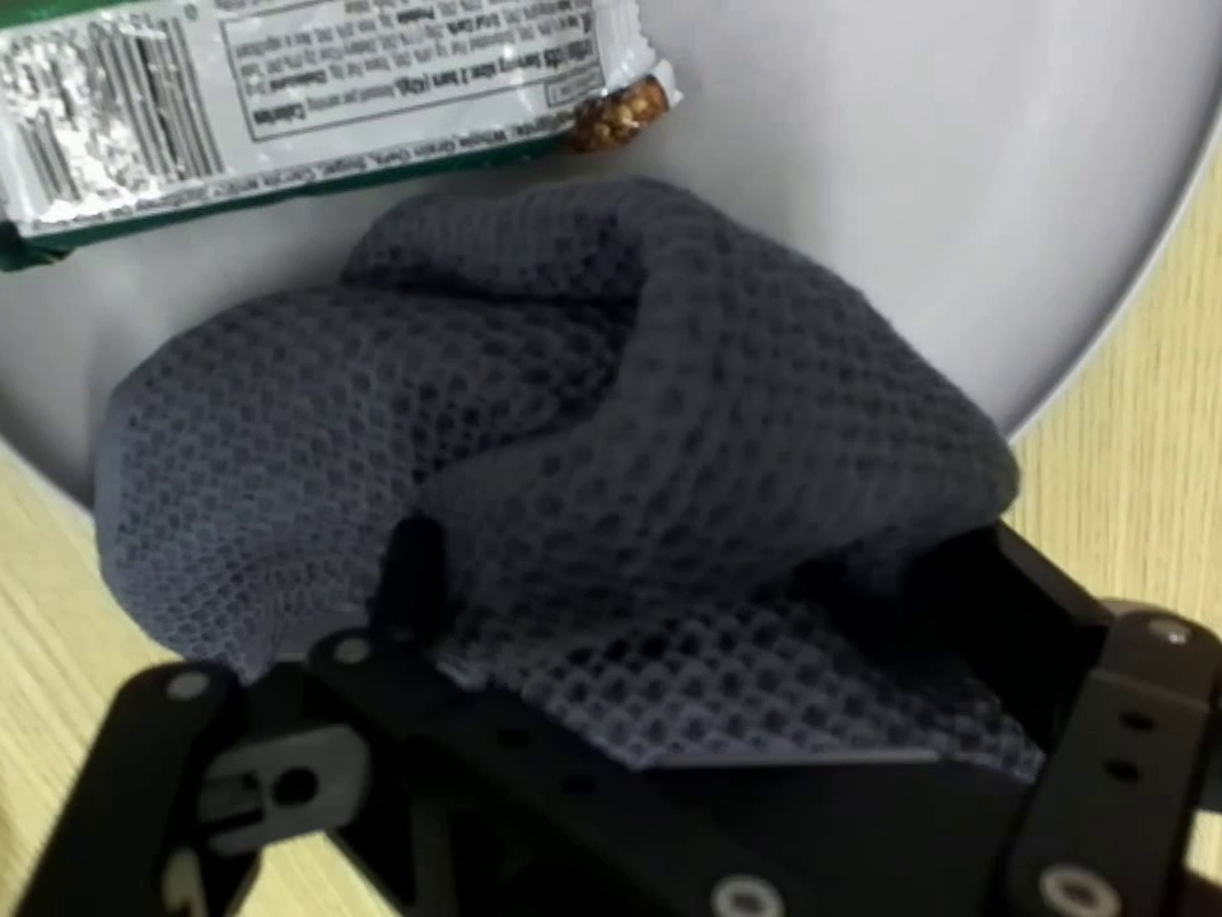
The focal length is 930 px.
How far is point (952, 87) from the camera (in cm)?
18.7
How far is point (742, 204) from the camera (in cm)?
19.5
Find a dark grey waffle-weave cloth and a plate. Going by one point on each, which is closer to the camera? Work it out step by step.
Dark grey waffle-weave cloth: at (583, 377), depth ≈ 14.2 cm
Plate: at (956, 142), depth ≈ 19.2 cm
Depths: 14.2 < 19.2
Closer to the camera: dark grey waffle-weave cloth
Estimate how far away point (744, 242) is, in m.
0.129
